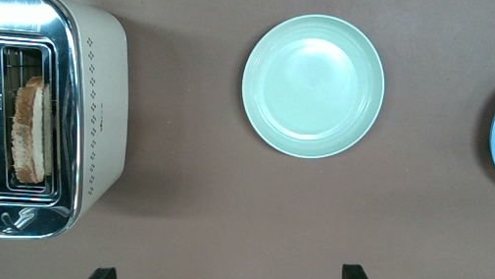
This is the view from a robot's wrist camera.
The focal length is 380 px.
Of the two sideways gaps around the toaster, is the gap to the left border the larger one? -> no
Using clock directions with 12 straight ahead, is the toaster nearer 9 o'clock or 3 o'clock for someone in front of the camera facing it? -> 3 o'clock
